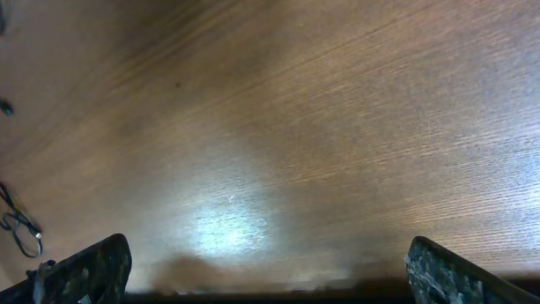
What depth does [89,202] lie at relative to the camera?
0.49m

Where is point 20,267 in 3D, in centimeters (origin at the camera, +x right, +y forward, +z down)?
(-64.2, 73.3, 29.7)

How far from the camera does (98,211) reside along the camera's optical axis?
1.587ft

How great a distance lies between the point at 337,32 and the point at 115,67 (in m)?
0.28

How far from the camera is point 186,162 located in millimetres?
358

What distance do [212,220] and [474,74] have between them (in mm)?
312

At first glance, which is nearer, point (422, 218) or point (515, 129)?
point (515, 129)

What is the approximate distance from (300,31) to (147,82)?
20.0cm

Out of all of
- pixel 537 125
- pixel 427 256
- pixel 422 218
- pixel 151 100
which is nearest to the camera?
pixel 427 256

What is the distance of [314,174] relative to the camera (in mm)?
286

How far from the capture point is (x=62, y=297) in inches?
2.59

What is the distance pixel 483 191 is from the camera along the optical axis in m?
0.23

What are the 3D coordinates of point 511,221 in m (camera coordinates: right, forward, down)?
(0.191, 0.224, 0.055)

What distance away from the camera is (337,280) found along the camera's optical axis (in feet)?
1.04

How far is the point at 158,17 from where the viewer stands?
30.7 centimetres

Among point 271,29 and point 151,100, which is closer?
point 271,29

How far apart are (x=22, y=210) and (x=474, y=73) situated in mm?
824

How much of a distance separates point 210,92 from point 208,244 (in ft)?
0.68

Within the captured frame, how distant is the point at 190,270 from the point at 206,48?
31.5 cm

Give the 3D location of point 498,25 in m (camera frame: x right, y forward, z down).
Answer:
(0.154, 0.191, -0.086)

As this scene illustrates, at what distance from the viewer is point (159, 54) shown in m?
0.32

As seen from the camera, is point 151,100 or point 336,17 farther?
point 151,100

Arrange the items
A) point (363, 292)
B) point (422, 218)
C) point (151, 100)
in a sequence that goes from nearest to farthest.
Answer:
point (422, 218)
point (363, 292)
point (151, 100)
